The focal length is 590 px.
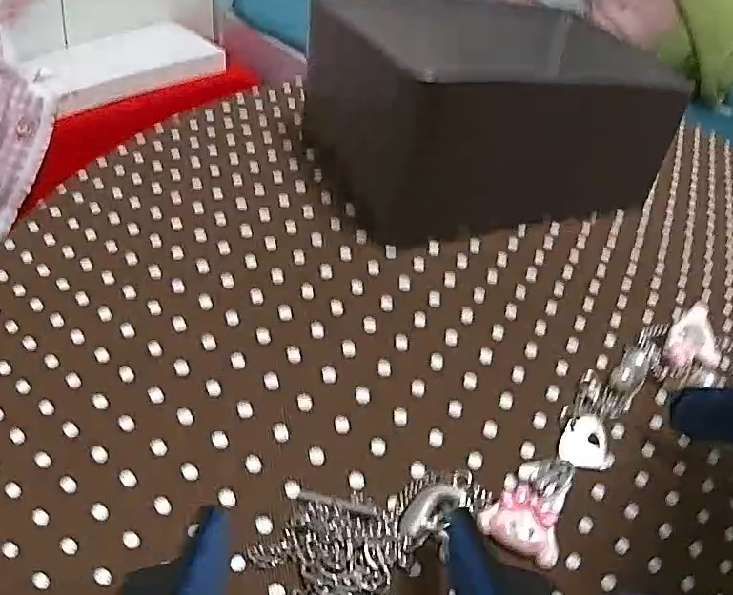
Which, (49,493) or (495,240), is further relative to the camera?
(495,240)

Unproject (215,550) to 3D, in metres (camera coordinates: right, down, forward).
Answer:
(-0.028, 0.047, 0.100)

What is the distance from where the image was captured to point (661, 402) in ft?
0.578

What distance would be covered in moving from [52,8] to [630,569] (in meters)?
1.440

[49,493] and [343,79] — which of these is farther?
[343,79]

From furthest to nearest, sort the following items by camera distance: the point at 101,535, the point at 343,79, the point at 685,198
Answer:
the point at 685,198 > the point at 343,79 > the point at 101,535

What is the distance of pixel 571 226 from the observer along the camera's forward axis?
9.49 inches

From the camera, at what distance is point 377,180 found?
20.0 centimetres

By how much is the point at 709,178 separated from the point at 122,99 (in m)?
1.049

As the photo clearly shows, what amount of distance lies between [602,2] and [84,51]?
1162mm

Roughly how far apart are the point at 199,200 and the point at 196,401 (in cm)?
9.7

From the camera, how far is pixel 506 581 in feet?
0.292

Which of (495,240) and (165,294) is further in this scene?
(495,240)

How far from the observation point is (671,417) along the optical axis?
159 millimetres

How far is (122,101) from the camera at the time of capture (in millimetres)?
1031

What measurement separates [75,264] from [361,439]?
11.9 centimetres

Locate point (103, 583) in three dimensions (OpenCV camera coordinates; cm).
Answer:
(-6.2, 6.6, 11.5)

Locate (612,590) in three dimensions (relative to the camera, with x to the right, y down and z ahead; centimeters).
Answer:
(6.5, 7.3, 12.8)

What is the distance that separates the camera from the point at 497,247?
0.221 meters

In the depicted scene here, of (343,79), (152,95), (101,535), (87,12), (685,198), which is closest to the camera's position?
(101,535)

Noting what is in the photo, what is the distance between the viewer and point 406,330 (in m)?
0.184

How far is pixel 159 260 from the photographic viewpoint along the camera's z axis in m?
0.195

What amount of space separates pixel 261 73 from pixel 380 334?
48.62 inches
